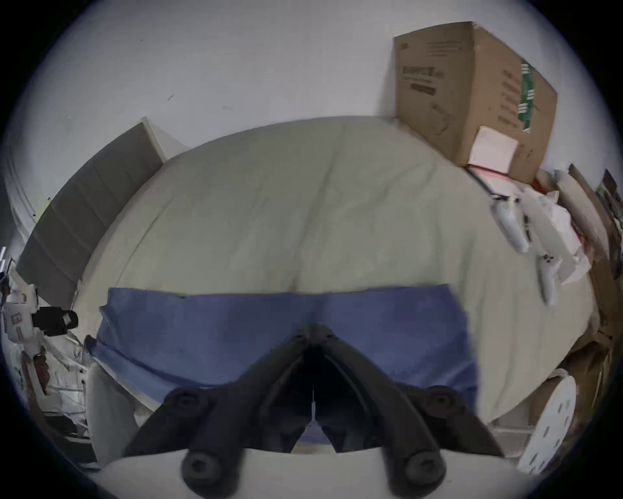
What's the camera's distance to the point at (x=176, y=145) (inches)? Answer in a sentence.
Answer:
The distance between the lens and the point at (x=176, y=145) is 34 in.
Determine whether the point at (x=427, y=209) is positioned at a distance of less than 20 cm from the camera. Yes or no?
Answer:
No
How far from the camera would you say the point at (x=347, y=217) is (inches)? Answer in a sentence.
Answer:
The distance between the lens and the point at (x=347, y=217) is 12 in.
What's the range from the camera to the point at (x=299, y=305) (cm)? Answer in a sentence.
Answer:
In this image, the depth of the point at (x=299, y=305) is roughly 23 cm.
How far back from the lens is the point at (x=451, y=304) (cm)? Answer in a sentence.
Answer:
Relative to the camera, the point at (x=451, y=304) sits at a depth of 19 cm.
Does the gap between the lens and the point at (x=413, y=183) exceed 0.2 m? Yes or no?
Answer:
Yes
